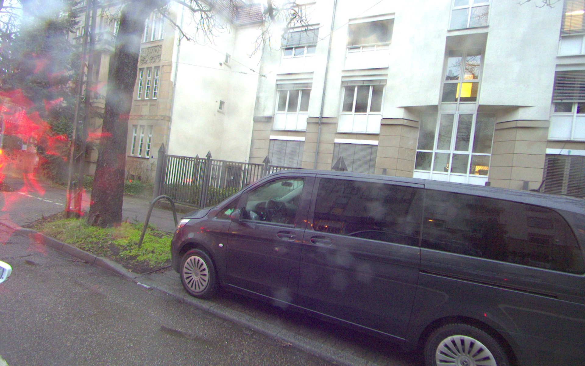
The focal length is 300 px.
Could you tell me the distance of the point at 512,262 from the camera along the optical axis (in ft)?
8.18

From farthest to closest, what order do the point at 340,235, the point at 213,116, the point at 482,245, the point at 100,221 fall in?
the point at 213,116, the point at 100,221, the point at 340,235, the point at 482,245

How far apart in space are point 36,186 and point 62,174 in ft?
4.19

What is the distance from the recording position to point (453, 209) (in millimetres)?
2690

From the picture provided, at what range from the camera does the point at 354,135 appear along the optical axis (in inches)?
564

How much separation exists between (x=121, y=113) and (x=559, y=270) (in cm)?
750

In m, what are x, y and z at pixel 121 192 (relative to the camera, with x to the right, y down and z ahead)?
(-3.80, 0.03, 6.64)

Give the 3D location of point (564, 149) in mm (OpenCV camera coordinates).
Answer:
(9734, -1446, 10800)

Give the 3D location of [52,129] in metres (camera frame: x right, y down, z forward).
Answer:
(-11.68, -2.87, 14.57)

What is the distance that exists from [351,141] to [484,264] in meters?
12.2

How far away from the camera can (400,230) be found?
9.72 ft

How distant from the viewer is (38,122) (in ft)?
51.5

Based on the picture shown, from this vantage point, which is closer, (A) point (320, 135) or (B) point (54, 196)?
(B) point (54, 196)

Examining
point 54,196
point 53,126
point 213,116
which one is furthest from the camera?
point 213,116

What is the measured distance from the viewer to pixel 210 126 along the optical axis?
79.5 feet

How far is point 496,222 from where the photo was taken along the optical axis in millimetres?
2565

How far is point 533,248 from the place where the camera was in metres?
2.42

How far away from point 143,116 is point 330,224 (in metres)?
22.0

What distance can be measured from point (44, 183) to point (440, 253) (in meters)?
20.0

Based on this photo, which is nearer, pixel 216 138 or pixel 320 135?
pixel 320 135

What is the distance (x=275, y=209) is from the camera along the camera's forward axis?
4.15 meters

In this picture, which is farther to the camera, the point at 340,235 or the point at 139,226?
the point at 139,226

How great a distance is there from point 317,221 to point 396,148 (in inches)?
443
